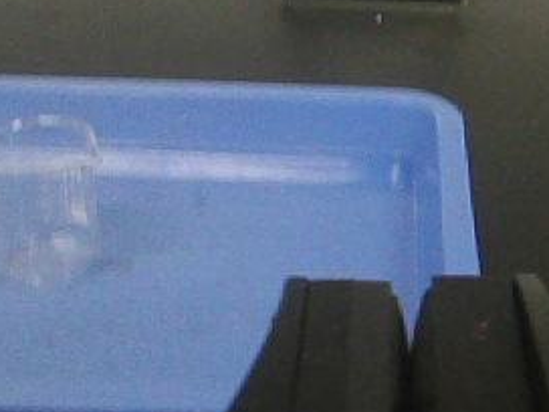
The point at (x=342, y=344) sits 10 centimeters from the camera.
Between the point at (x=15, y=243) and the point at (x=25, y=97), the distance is 15 centimeters.
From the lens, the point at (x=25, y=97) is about 57 centimeters away.
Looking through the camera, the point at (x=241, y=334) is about 42 centimeters away.
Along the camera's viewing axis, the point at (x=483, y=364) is 10 centimeters out.
